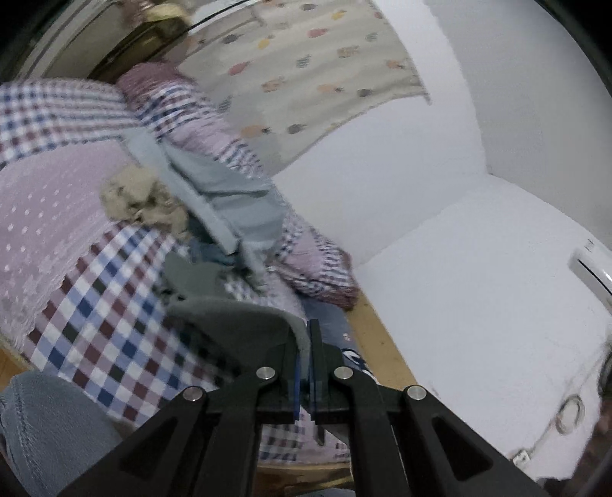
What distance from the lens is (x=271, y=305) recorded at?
985 mm

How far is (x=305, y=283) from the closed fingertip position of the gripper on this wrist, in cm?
127.4

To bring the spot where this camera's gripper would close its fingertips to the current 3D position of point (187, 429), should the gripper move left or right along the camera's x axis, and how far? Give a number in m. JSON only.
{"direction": "left", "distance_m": 0.033}

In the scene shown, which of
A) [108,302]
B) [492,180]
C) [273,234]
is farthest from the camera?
[492,180]

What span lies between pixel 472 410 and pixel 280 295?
4.079 ft

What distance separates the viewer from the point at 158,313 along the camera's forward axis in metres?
0.38

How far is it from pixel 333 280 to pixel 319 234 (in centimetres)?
40.3

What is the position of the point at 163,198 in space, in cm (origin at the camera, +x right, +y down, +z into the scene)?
(-37.4, -17.8, 53.8)

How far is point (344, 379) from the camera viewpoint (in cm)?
7.5

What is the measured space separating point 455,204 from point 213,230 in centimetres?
219.2

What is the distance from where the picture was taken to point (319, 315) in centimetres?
142.8

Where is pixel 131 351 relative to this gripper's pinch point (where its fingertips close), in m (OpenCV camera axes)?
(-0.270, 0.105, 0.152)

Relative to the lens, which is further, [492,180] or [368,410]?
[492,180]

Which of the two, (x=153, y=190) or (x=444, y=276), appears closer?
(x=153, y=190)

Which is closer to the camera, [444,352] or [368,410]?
[368,410]

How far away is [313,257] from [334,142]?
0.82m

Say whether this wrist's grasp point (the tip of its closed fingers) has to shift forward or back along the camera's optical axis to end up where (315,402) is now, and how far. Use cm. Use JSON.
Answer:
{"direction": "back", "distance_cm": 6.1}

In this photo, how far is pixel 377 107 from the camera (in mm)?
1354

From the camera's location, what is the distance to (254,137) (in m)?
1.33

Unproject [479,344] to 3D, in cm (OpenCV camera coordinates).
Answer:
(105.9, 47.9, 103.8)

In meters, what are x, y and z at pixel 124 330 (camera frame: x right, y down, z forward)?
(-0.282, 0.106, 0.286)

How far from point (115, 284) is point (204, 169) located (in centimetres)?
72.3

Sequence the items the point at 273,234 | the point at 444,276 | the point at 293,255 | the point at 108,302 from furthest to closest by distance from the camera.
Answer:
the point at 444,276, the point at 293,255, the point at 273,234, the point at 108,302

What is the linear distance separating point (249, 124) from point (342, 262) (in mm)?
1121

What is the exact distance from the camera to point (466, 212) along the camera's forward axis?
1.75 metres

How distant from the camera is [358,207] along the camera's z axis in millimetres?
1757

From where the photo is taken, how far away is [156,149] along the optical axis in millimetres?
613
